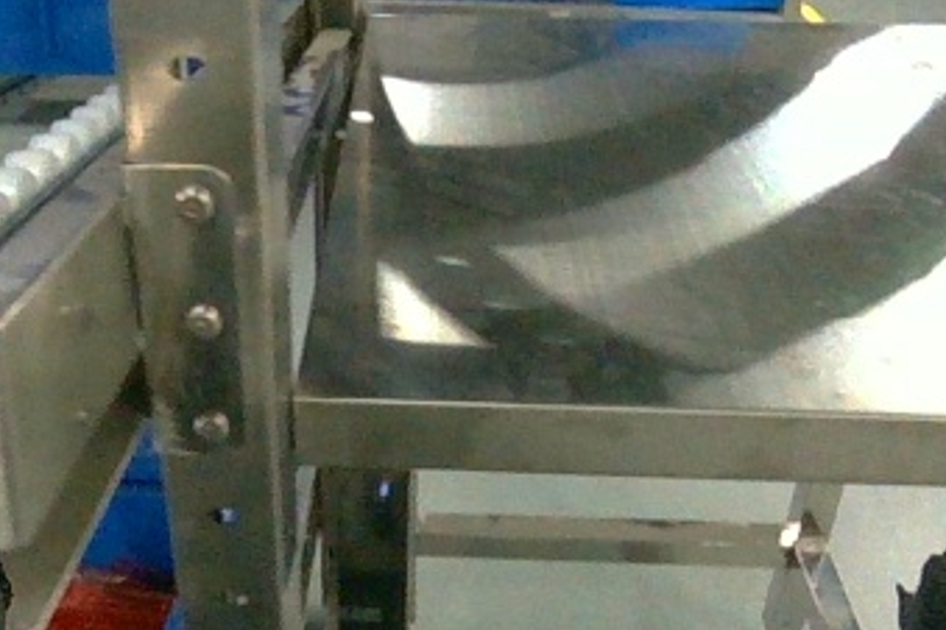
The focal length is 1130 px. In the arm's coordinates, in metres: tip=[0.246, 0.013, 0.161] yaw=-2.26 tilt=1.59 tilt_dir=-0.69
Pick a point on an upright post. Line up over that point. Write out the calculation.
Upright post: pixel (185, 196)
Going straight down, the gripper lands: below the picture
Offset right in the picture ≈ -0.071 m
Offset up in the picture ≈ 0.302 m
Picture right, in the arm's axes = (cos(yaw), sin(yaw)) = (cos(-2.26), sin(-2.26)) = (-0.636, -0.772)
Picture up, in the arm's axes = (-sin(yaw), cos(yaw)) = (0.772, -0.636)
Move = offset right × picture right + offset up × picture up = -0.071 × (-0.636, -0.772) + 0.302 × (0.772, -0.636) = (0.278, -0.137) m
Goal = tip + move = (0.246, 0.013) + (0.278, -0.137) = (0.524, -0.124) m
Length of the move = √(0.278² + (-0.137)²) = 0.310 m
Lined up already (within 0.02 m)? 0.310 ≥ 0.02, so no
